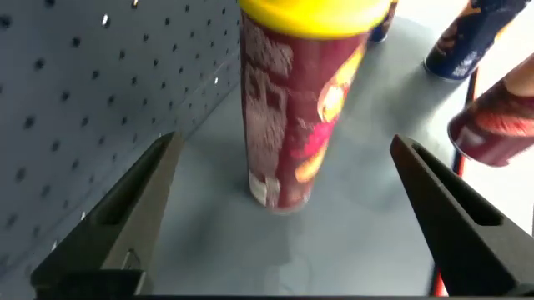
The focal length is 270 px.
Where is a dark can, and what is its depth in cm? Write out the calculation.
Pixel: (464, 42)
Endpoints: (456, 17), (491, 45)
Span in pixels = √((491 - 456)² + (45 - 17)²) = 45 px
Real span ≈ 5.6 cm
Depth = focal length · real span / span in pixels = 270 · 5.6 / 45 = 33.6 cm
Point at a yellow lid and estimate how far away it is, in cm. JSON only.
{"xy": [319, 19], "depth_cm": 11.3}
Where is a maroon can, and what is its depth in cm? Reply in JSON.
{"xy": [297, 69], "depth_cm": 13.4}
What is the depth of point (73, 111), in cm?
18.4
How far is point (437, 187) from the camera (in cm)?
9.5
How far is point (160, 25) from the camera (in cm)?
21.9
